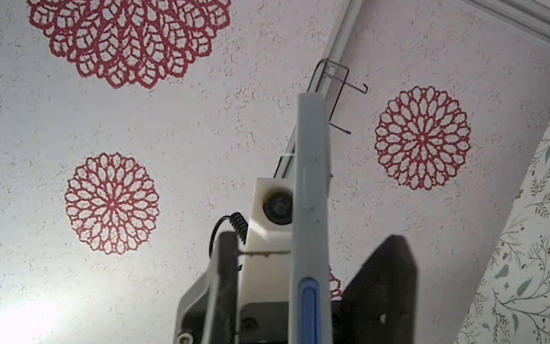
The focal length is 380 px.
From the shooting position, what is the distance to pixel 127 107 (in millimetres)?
702

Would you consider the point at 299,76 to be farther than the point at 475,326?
Yes

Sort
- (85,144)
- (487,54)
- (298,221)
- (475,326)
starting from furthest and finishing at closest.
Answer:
(85,144), (487,54), (475,326), (298,221)

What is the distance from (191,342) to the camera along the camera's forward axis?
0.15 metres

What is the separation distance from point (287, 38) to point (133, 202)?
0.38 metres

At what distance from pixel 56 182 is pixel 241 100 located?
0.36 metres

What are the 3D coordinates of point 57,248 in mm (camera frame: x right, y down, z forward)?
(-387, 133, 713)

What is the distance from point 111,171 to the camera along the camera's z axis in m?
0.70

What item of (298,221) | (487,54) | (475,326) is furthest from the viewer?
(487,54)

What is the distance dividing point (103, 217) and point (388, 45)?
580 mm

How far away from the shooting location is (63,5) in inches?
28.20

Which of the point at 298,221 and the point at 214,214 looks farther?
the point at 214,214

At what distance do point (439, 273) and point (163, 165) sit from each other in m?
0.53

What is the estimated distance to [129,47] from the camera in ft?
2.31

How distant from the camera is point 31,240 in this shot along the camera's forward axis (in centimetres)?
71.9

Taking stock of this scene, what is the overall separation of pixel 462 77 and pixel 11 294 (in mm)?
889

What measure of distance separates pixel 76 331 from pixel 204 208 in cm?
31.9

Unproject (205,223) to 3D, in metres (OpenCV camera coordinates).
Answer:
(-0.121, 0.089, 0.685)

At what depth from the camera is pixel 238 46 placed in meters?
0.68

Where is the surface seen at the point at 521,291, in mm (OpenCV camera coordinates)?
(331, 149, 458)

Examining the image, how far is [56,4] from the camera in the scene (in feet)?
2.35

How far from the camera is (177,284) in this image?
2.260ft

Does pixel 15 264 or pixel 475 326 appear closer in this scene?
pixel 475 326
